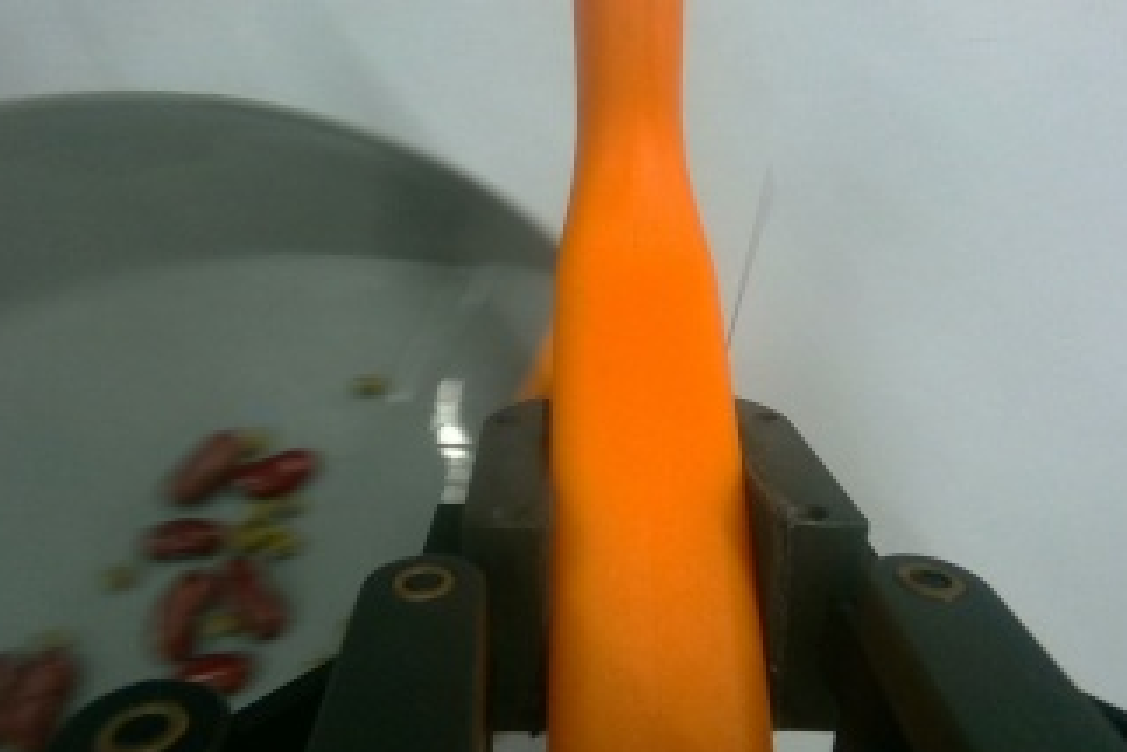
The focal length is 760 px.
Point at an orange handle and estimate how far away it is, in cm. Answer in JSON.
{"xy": [659, 697], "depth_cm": 7.4}
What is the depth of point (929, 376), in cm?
17.4
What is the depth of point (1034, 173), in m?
0.203
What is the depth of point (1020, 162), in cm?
20.4
